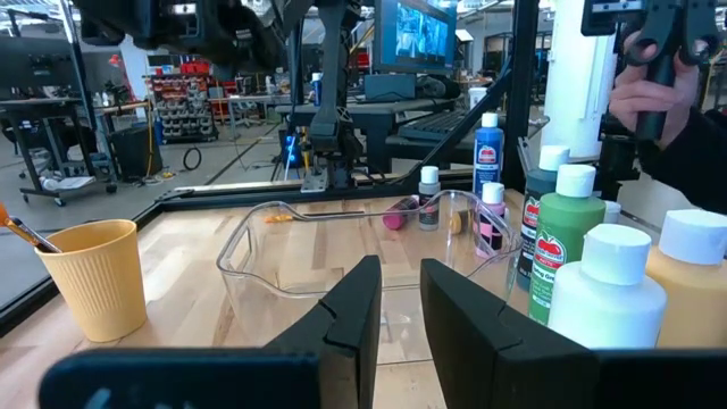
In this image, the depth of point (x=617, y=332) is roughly 181 mm.
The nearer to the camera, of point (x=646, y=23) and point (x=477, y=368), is point (x=477, y=368).
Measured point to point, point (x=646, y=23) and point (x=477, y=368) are 400 mm apart.
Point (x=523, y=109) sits 703 mm from the camera.
